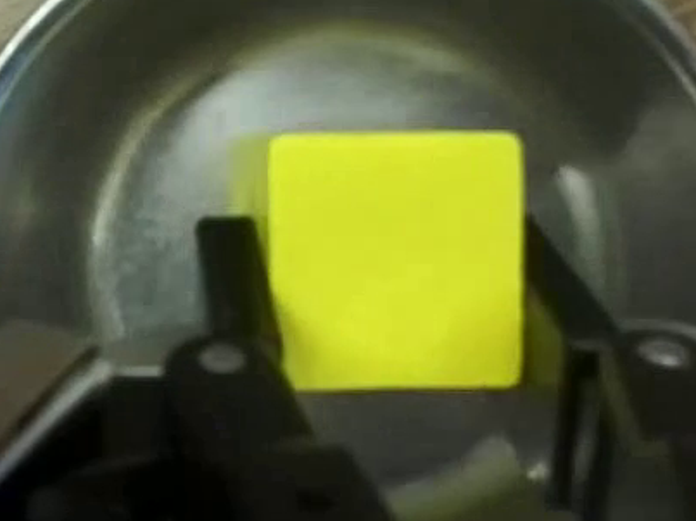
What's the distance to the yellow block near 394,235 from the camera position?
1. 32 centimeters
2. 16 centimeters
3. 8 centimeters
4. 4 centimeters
2
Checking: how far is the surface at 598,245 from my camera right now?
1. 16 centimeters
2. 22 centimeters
2
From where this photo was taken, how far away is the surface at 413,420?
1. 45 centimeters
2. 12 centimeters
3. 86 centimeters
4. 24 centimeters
4
